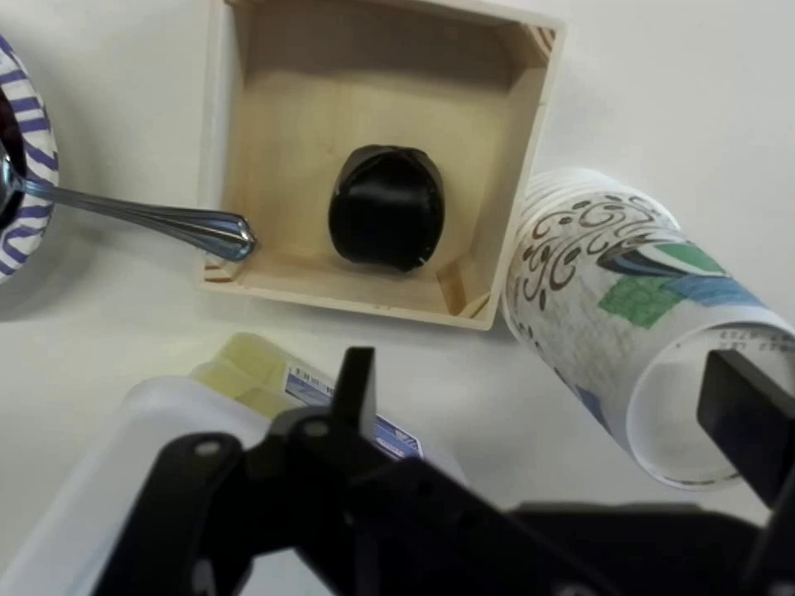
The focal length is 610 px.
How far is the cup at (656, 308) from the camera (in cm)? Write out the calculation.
Real span ≈ 6.4 cm
Opposite edges: (575, 394), (708, 255)
Apparent span = √((708 − 575)² + (394 − 255)²) = 192 px
Depth = focal length × real span ÷ apparent span = 610 × 6.4 ÷ 192 = 20.3 cm
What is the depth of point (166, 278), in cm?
32.2
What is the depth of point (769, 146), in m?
0.32
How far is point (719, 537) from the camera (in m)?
0.09
